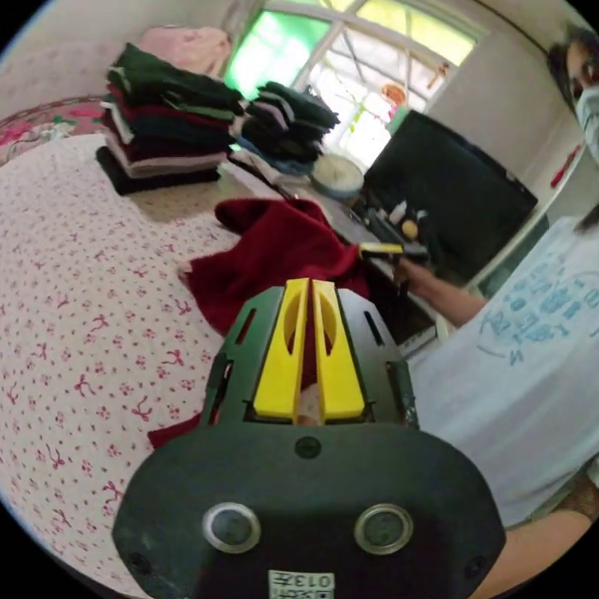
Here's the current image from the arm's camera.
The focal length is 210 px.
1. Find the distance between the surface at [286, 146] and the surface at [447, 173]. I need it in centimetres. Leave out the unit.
87.4
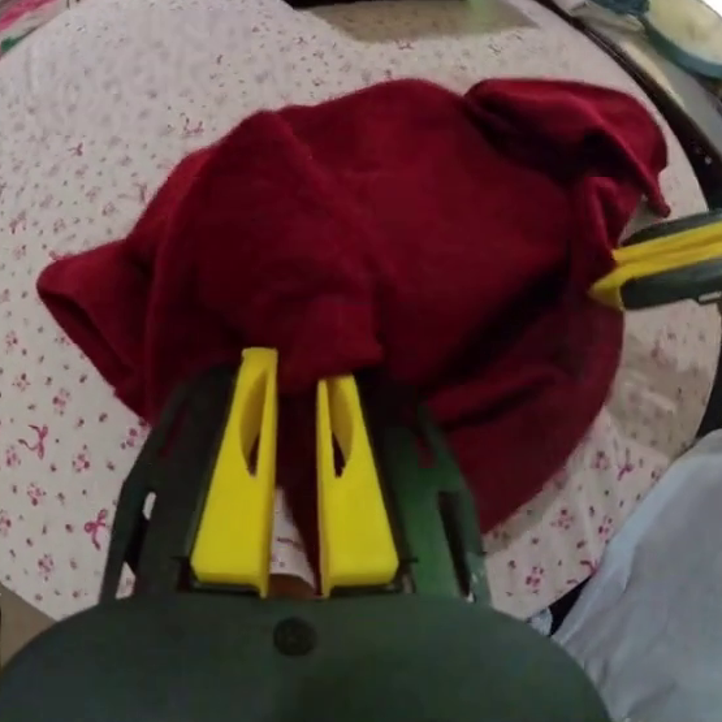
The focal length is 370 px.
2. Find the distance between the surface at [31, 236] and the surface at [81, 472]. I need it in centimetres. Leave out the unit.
24.7
